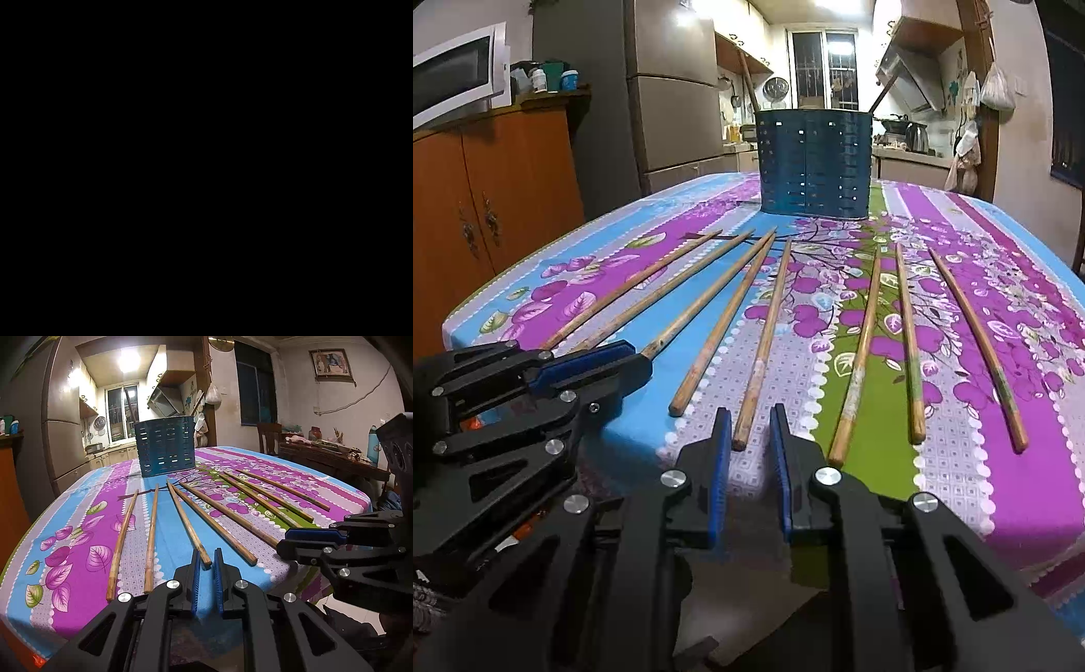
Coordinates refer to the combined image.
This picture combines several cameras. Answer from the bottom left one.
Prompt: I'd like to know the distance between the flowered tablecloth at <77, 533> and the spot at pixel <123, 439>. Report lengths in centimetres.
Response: 362.7 centimetres

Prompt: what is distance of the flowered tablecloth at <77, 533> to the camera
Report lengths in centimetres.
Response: 17.4 centimetres

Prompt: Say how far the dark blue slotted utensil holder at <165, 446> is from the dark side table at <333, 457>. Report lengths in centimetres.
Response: 94.7 centimetres

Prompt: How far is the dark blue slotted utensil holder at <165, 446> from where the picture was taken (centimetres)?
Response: 35.1 centimetres

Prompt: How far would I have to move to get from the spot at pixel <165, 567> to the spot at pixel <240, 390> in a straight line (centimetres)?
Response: 210.4 centimetres

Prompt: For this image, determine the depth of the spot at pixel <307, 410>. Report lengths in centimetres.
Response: 156.6 centimetres

